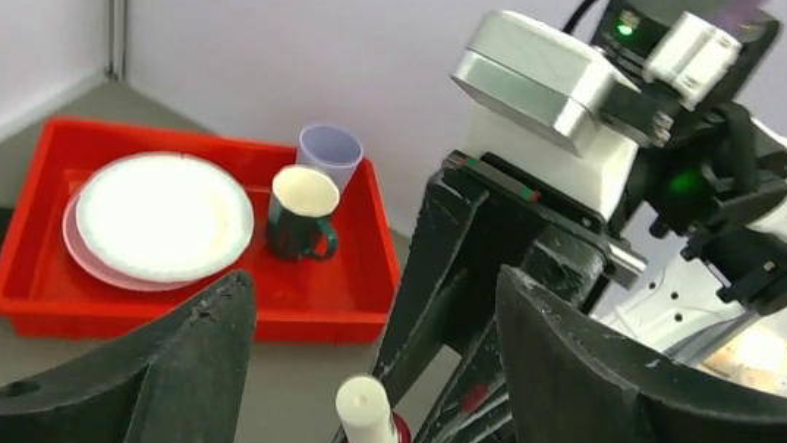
fingertips to the cap at x=365, y=414 under 8cm? Answer yes or no. Answer: Yes.
